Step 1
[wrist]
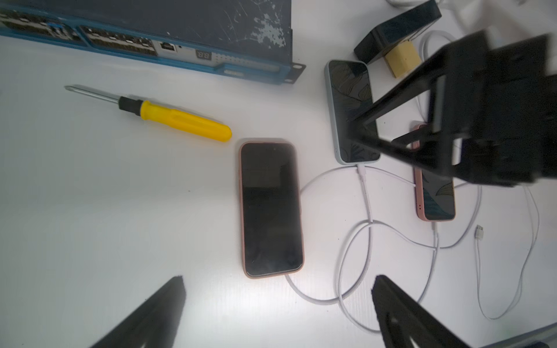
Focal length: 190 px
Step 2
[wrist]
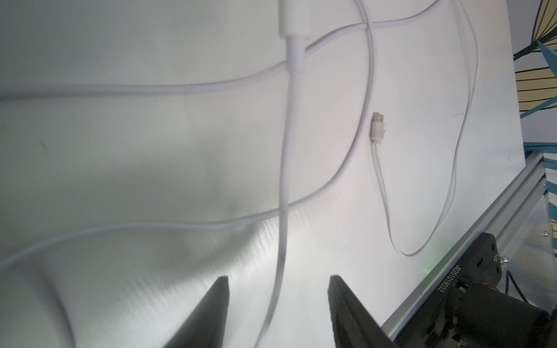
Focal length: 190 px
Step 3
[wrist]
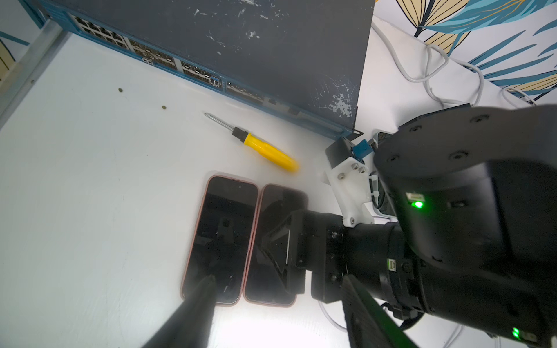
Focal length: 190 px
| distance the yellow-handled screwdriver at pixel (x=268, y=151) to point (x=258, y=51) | 5.5 inches |
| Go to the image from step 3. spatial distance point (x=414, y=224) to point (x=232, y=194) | 8.6 inches |
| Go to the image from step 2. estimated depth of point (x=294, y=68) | 5.6 inches |
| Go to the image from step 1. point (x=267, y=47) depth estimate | 8.7 inches |
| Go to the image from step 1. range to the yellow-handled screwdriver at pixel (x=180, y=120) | 8.3 inches |
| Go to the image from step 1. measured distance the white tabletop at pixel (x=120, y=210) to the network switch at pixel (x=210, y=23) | 8.0 inches |
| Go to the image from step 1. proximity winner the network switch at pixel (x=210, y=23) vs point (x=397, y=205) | The network switch at pixel (x=210, y=23) |
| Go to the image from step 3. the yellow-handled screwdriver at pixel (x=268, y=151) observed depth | 11.5 inches |
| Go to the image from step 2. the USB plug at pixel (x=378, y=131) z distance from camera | 6.9 inches |
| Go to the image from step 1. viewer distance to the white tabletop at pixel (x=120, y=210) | 7.7 inches |
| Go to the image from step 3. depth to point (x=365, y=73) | 16.0 inches |
